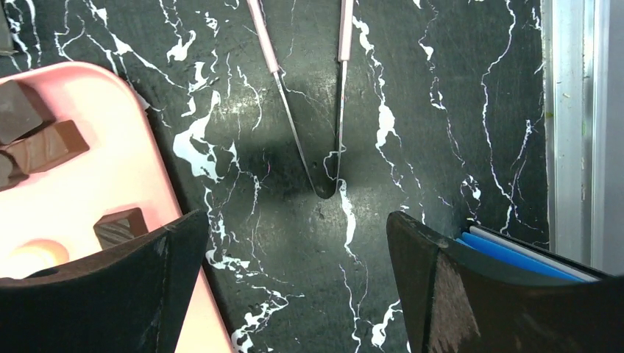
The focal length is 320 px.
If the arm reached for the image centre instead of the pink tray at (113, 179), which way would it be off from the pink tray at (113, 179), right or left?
right
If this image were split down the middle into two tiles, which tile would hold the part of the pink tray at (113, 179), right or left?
left
